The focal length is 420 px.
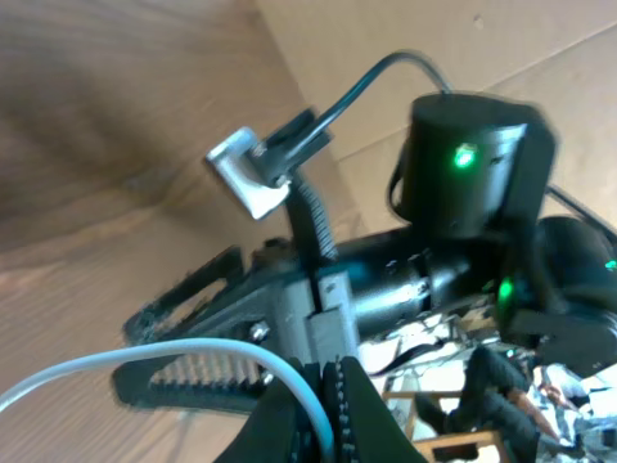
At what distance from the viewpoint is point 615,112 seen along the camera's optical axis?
717 mm

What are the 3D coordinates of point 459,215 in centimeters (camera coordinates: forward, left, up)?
(19.6, -7.2, 0.8)

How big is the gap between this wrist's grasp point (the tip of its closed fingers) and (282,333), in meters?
0.076

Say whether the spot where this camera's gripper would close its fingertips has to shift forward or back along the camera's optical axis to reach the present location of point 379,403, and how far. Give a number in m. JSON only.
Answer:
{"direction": "back", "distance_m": 0.024}

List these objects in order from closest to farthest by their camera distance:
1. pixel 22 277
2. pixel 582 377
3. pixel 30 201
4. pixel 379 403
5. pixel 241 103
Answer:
pixel 379 403 → pixel 582 377 → pixel 22 277 → pixel 30 201 → pixel 241 103

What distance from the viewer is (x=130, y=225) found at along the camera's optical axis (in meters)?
0.428

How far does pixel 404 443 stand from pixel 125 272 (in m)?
0.394

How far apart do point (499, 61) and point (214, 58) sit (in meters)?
0.508

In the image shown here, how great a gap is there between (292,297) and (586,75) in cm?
79.2

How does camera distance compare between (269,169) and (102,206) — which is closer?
(269,169)

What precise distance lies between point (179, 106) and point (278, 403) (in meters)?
0.546

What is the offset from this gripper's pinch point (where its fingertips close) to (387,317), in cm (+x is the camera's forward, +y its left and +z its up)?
(11.5, -3.8, -0.9)

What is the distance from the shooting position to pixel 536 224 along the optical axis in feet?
0.658

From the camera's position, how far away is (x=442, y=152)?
183 mm

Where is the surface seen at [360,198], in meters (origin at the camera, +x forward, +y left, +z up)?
(0.943, -0.118, 0.074)

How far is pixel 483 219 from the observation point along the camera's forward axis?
19.8cm

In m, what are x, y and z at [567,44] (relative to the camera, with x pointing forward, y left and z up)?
(0.704, -0.449, 0.324)

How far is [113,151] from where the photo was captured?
0.440 m

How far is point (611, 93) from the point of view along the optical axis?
70.8 centimetres

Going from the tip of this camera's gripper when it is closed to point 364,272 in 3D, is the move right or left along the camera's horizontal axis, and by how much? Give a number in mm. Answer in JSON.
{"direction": "right", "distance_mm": 26}

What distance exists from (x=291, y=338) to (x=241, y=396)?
3.4 centimetres

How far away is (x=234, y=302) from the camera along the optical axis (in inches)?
6.65

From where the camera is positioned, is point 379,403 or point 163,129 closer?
point 379,403

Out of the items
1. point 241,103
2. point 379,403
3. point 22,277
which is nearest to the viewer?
point 379,403

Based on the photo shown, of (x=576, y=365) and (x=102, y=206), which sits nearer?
(x=576, y=365)

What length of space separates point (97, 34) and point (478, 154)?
470 mm

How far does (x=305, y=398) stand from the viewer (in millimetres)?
73
